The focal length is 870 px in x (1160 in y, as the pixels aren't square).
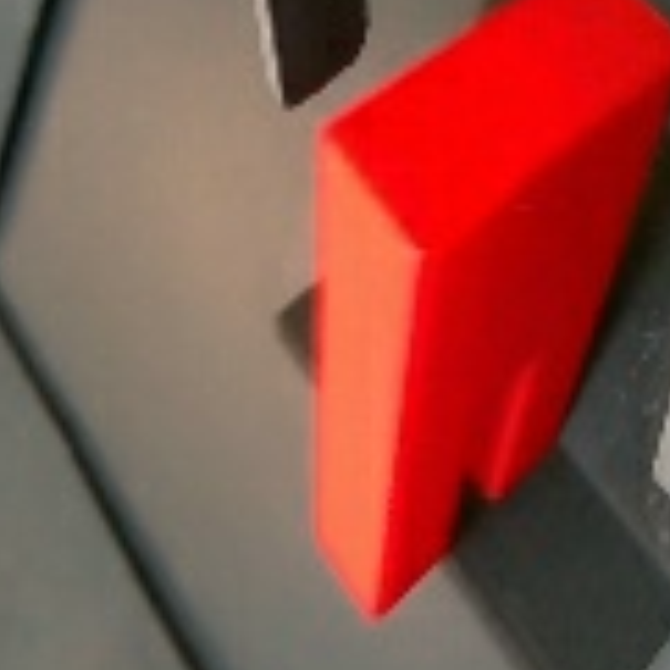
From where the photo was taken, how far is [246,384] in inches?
12.09

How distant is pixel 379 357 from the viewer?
14.3 cm

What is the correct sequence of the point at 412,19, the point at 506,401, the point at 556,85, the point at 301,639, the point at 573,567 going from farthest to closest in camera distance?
the point at 301,639, the point at 412,19, the point at 573,567, the point at 506,401, the point at 556,85

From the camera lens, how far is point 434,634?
0.261 meters

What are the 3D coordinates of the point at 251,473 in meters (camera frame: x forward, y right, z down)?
(0.307, -0.028, 0.037)

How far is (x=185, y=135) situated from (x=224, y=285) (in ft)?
0.143

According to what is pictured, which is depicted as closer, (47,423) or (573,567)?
(573,567)

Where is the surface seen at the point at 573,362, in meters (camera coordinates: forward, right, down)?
(0.197, 0.056, 0.005)

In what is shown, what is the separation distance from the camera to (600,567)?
8.25 inches

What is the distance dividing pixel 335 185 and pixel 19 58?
0.271m

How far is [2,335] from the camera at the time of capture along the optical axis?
387 millimetres

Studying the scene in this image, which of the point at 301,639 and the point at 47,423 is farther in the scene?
the point at 47,423

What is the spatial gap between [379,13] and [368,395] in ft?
0.453

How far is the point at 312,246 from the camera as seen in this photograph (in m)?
0.285

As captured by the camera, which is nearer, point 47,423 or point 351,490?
point 351,490

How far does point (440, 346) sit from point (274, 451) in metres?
0.165

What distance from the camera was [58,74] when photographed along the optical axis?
36.4 centimetres

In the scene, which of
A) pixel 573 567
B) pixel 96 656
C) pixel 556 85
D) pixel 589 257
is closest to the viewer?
pixel 556 85

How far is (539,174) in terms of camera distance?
0.132 m

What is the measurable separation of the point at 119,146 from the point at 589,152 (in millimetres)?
240

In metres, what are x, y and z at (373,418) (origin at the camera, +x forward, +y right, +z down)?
(0.155, 0.007, 0.011)

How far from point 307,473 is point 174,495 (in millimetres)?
67

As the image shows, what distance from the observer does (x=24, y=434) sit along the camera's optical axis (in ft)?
1.203
